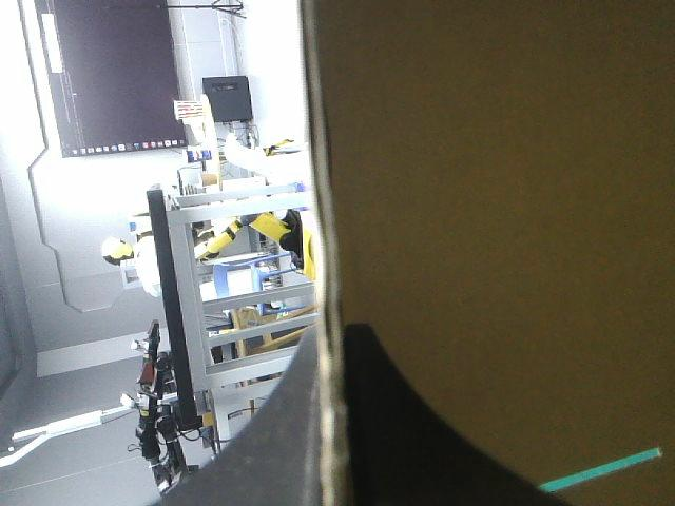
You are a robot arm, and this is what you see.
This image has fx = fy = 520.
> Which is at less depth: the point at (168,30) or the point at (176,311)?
the point at (176,311)
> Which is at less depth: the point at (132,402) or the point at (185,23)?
the point at (132,402)
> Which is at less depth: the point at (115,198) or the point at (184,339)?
the point at (184,339)
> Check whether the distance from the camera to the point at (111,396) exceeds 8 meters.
nope
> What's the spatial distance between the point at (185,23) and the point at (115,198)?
2.03 meters
